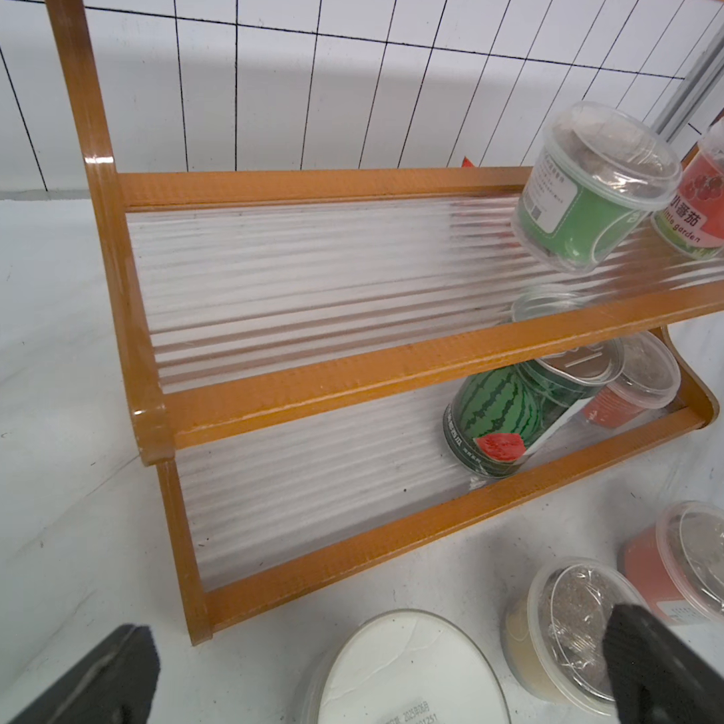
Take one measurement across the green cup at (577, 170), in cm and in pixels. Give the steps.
Physical size ≈ 7.0 cm
Opposite edges: (543, 129), (630, 232)
Size in the image = √((630 − 543)² + (232 − 129)²) = 135 px
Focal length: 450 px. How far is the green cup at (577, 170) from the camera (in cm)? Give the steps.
Depth = focal length × physical size ÷ size in the image = 450 × 7.0 ÷ 135 = 23.3 cm
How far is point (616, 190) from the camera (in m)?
0.22
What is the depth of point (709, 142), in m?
0.29
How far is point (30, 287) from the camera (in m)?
0.36
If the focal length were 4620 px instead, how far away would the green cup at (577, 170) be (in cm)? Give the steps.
Depth = focal length × physical size ÷ size in the image = 4620 × 7.0 ÷ 135 = 239.6 cm
